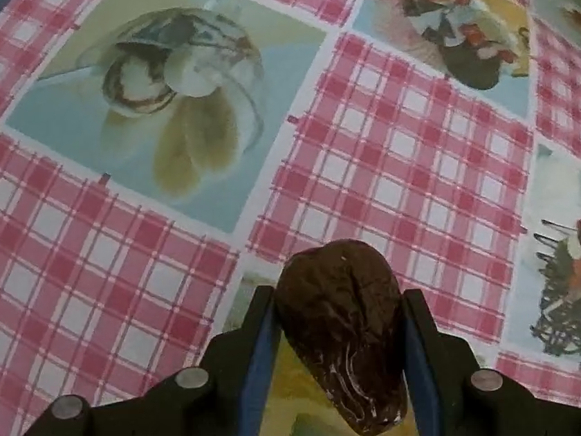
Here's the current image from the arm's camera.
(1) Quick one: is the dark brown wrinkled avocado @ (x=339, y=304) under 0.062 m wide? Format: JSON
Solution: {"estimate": true}
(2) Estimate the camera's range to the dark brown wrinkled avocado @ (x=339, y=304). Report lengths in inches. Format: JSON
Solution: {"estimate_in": 4.1}
